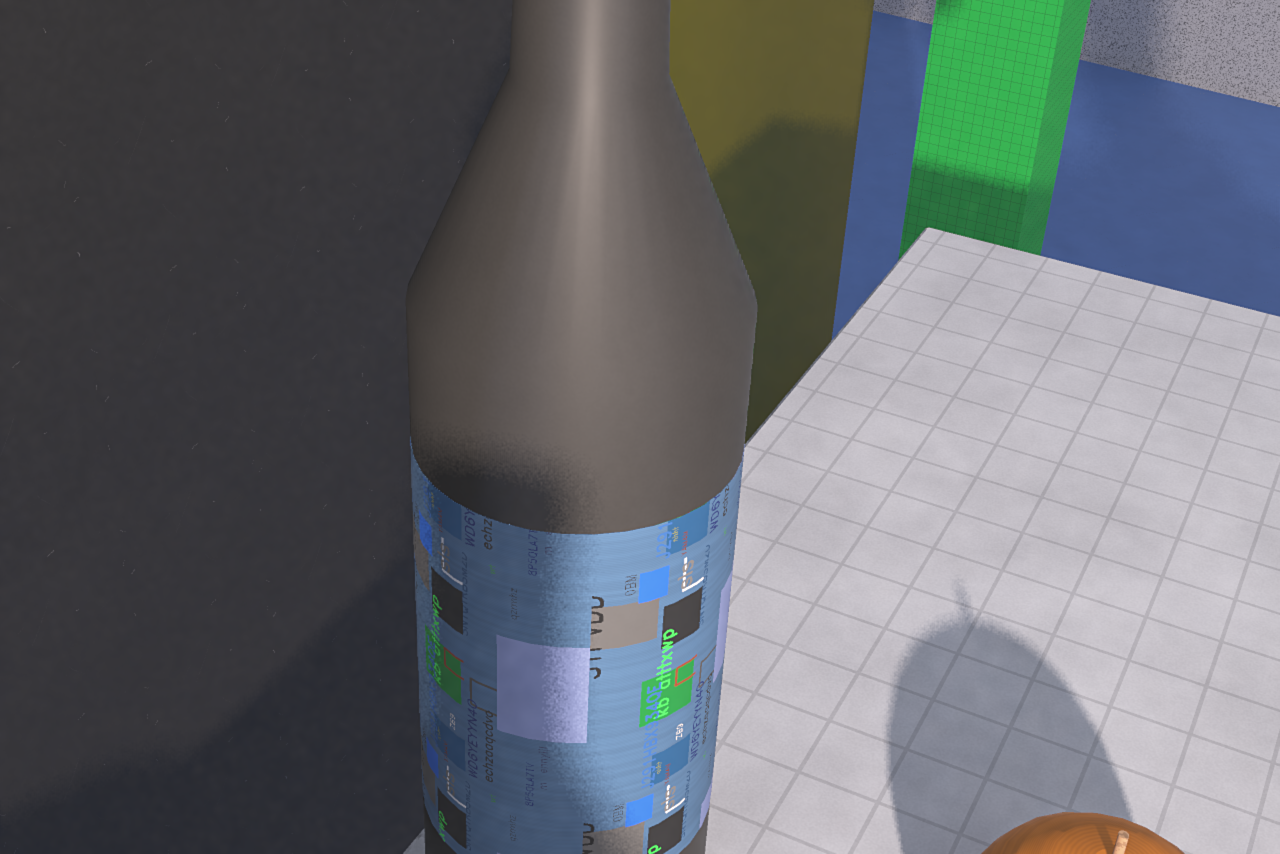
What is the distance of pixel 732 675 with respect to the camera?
544 millimetres

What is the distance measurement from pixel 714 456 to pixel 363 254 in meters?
0.420

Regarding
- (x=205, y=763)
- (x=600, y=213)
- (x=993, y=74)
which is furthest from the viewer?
(x=993, y=74)

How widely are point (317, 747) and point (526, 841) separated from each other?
1.504 ft

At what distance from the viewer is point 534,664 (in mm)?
376

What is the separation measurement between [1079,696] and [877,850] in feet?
0.327

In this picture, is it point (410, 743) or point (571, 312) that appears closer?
point (571, 312)

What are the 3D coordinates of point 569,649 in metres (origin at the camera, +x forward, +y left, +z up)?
(0.373, 0.016, -0.049)

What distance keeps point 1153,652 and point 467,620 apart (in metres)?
0.281

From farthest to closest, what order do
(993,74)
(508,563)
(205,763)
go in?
(993,74) > (205,763) > (508,563)

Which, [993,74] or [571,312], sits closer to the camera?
[571,312]

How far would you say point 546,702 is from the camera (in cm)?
38.2

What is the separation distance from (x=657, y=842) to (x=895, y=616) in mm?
180

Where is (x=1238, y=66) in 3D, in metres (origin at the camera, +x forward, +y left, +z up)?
(3.043, -1.076, 0.648)

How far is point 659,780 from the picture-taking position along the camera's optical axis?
1.328 ft

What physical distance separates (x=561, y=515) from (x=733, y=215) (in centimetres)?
143.8

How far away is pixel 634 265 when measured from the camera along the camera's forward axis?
1.092 feet

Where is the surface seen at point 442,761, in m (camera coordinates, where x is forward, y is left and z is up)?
(0.412, 0.048, -0.081)

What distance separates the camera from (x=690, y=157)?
34.1 cm

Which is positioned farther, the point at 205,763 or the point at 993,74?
the point at 993,74

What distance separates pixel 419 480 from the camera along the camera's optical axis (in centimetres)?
37.4

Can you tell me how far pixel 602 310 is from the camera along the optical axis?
333 millimetres

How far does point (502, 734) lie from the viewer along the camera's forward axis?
391 millimetres
